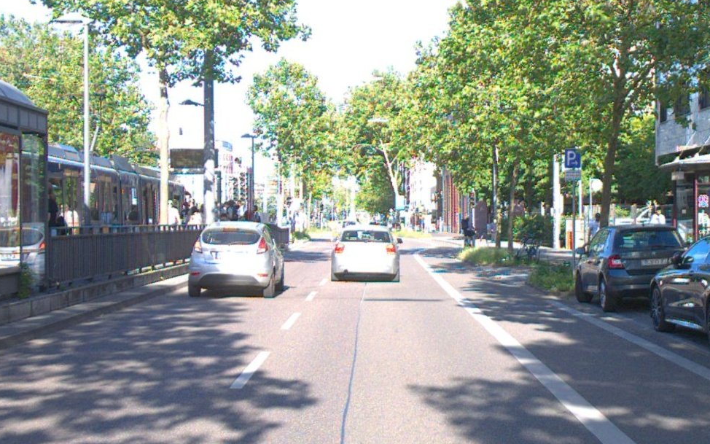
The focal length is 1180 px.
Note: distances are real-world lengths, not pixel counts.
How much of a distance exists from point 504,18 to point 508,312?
9027mm

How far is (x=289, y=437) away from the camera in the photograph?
855cm

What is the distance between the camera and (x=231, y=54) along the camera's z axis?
36297mm

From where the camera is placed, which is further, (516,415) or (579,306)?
(579,306)

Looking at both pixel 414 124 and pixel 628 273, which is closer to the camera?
pixel 628 273

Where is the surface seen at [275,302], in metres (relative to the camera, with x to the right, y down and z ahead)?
(-1.49, 1.45, 22.33)

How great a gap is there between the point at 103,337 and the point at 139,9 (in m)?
16.1

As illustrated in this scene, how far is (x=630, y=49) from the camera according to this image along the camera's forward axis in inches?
1061

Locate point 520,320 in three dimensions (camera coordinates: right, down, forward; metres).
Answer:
(2.62, 1.49, 18.58)

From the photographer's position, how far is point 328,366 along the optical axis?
1272 centimetres

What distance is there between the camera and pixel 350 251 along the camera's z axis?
29496 mm

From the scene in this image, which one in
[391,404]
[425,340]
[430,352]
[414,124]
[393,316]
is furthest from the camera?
[414,124]

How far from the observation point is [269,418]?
30.8ft

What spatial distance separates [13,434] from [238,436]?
62.1 inches

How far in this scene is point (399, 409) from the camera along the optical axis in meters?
9.80

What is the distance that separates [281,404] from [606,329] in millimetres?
8384

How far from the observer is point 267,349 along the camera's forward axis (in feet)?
46.5

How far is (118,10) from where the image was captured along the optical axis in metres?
29.6

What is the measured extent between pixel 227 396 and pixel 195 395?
0.30 m

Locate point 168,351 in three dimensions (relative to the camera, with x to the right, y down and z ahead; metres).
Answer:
(-2.19, 1.44, 13.88)

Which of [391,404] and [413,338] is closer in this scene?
[391,404]

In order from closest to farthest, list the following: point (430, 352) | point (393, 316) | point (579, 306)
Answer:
point (430, 352) < point (393, 316) < point (579, 306)

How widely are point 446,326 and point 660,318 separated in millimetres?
3157
